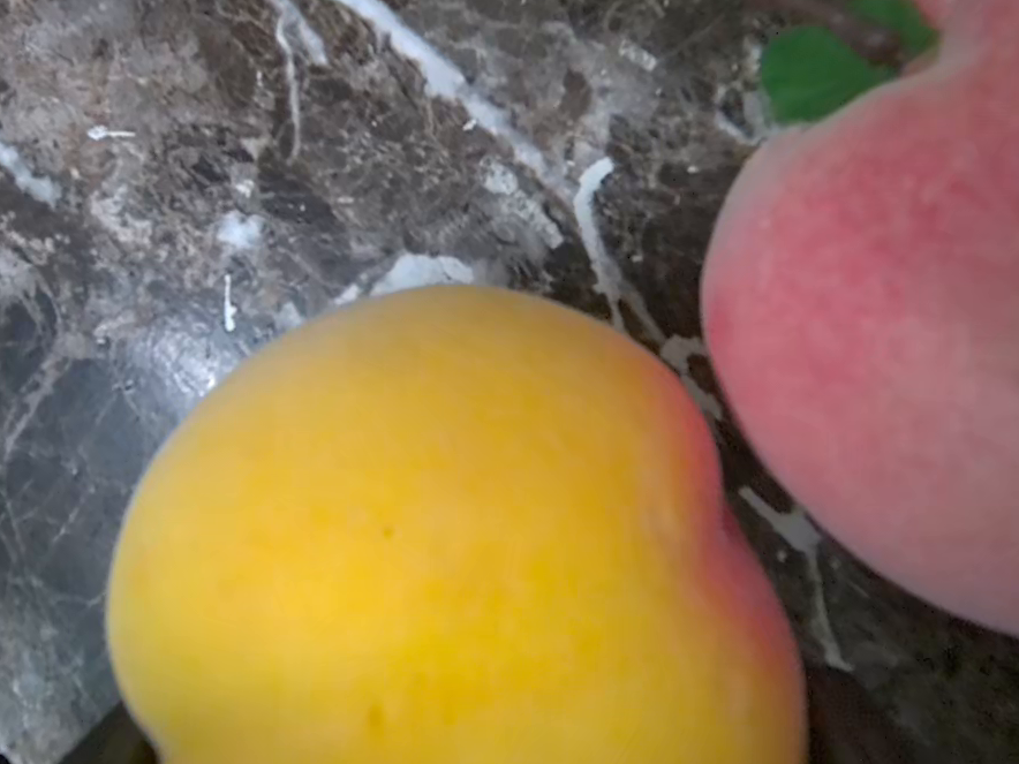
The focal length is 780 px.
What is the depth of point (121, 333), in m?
0.154
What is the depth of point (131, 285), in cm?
15.4
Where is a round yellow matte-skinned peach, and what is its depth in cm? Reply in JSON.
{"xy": [460, 671], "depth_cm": 6.8}
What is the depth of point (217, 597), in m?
0.073
